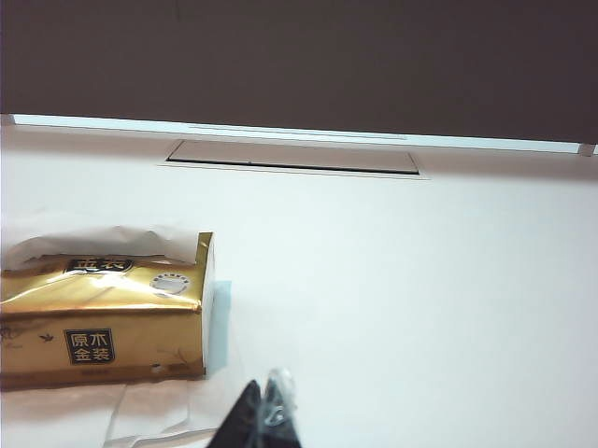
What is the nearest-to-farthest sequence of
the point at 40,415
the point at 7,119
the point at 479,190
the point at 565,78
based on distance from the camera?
the point at 40,415
the point at 479,190
the point at 565,78
the point at 7,119

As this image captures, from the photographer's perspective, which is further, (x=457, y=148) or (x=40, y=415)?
(x=457, y=148)

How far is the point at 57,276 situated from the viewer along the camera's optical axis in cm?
26.3

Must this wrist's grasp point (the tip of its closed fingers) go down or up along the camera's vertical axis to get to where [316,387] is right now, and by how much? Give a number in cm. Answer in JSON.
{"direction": "down", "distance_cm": 7.1}

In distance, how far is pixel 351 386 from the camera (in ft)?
0.924

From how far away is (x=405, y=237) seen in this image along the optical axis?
18.08 inches

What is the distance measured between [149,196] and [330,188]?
0.228 meters

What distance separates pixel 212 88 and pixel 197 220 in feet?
1.000

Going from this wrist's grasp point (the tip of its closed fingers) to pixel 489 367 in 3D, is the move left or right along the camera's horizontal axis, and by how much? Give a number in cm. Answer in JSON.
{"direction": "right", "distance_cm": 14.0}

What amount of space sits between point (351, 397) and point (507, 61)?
589 mm

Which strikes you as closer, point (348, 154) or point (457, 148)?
point (348, 154)

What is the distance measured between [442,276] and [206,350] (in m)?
0.228

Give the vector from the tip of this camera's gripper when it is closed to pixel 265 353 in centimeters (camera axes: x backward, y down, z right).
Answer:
(-20.8, 5.6, -1.9)

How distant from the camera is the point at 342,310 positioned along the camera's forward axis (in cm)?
34.8

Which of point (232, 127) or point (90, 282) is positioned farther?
point (232, 127)

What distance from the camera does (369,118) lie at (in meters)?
0.701

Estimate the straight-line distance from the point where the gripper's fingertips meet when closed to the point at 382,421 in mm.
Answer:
193

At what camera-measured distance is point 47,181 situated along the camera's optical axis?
1.763ft

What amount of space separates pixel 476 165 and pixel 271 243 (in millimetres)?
393

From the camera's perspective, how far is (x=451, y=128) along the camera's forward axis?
0.707 m

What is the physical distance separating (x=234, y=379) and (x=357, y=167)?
1.371ft

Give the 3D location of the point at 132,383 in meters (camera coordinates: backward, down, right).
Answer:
(-0.273, 0.103, -0.110)

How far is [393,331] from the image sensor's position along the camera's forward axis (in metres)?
0.330

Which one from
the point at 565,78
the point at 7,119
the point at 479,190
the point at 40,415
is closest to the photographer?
the point at 40,415

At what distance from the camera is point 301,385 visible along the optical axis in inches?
11.04

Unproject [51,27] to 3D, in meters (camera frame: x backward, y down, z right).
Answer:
(-0.645, -0.296, -0.383)

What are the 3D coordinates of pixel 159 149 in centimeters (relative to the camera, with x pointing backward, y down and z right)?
(-65.9, -11.3, -22.4)
